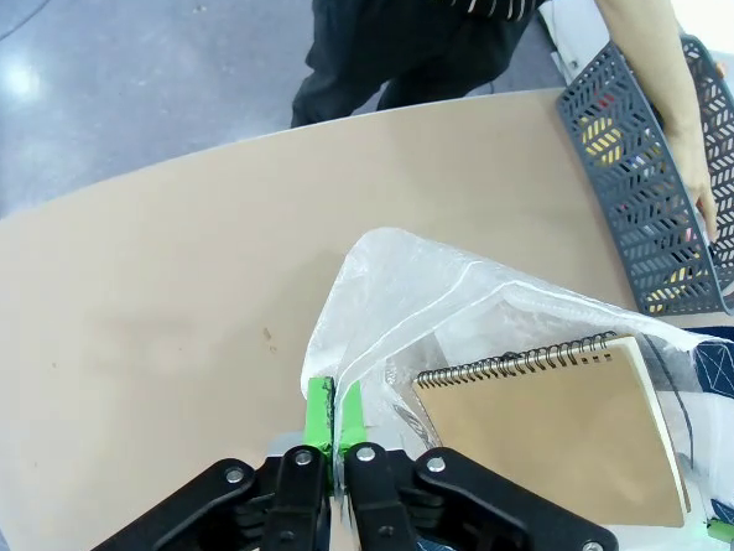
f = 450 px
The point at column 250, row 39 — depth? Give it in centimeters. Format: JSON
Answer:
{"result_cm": 137.7}
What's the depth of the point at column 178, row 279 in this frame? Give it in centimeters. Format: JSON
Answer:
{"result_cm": 35.0}
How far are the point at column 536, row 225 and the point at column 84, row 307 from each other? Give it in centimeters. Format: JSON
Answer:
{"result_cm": 42.7}
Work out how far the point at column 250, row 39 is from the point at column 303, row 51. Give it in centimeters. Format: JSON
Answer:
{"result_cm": 19.5}
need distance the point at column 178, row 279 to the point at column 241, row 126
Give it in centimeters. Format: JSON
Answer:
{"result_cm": 109.6}
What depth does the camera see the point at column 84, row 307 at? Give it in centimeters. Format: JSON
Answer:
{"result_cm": 32.7}
